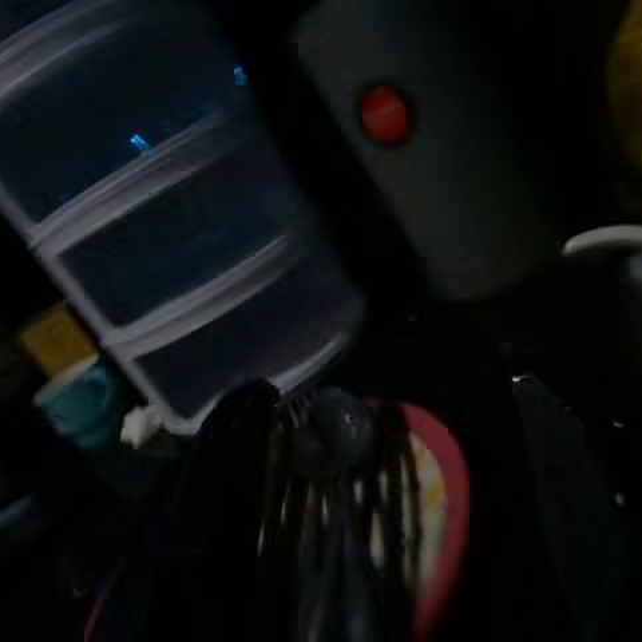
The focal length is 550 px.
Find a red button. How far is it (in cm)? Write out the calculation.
Pixel: (384, 103)
Opposite edges: (385, 86), (385, 143)
Span in the image = 143 − 86 = 57 px
Physical span ≈ 3.9 cm
Distance = focal length × physical span / span in the image = 550 × 3.9 / 57 = 37.6 cm
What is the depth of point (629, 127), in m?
0.401
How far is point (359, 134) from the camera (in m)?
0.403
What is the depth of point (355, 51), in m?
0.370
